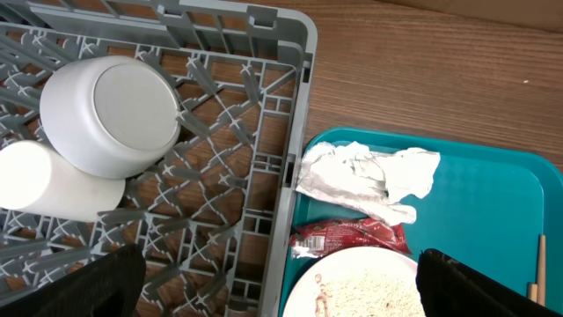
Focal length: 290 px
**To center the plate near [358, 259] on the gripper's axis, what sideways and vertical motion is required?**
right 8.4 centimeters, down 16.4 centimeters

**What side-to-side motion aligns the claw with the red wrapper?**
right 5.2 centimeters

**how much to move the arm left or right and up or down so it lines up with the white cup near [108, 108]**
left 14.4 centimeters, up 0.6 centimeters

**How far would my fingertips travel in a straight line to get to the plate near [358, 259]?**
24.6 centimeters

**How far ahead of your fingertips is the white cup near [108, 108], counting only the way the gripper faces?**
15.9 centimeters

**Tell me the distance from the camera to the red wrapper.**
31.6 centimeters

